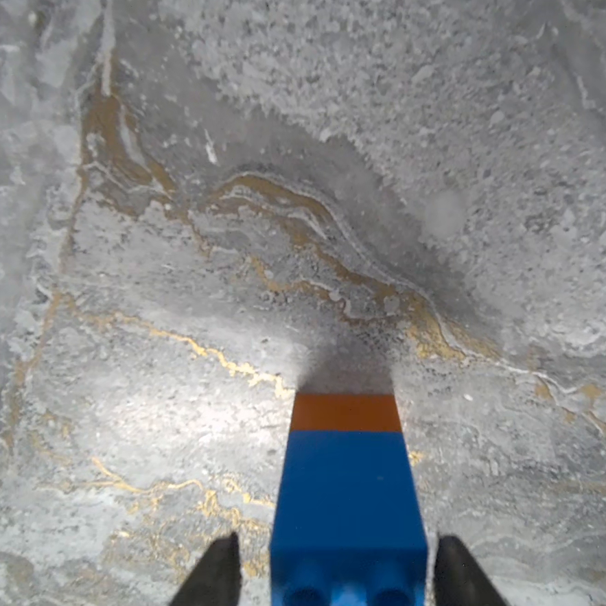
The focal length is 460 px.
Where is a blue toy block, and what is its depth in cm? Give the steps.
Pixel: (348, 548)
Edge pixels: (271, 539), (426, 541)
Apparent span = sqrt((426 - 271)^2 + (541 - 539)^2) = 155 px
Actual span ≈ 3.1 cm
Depth = focal length * actual span / apparent span = 460 * 3.1 / 155 = 9.2 cm
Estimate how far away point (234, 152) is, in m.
0.125
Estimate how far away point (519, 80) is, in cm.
12.1
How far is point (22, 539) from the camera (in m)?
0.160
